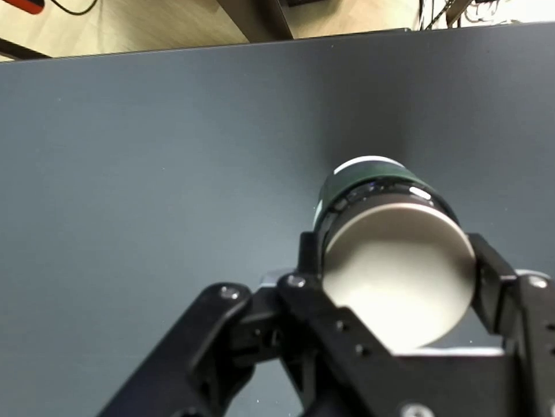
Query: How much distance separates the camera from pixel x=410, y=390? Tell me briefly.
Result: 2.8in from the camera.
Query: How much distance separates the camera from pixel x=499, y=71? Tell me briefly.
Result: 11.9in from the camera.
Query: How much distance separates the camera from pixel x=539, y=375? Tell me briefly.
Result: 2.9in from the camera.
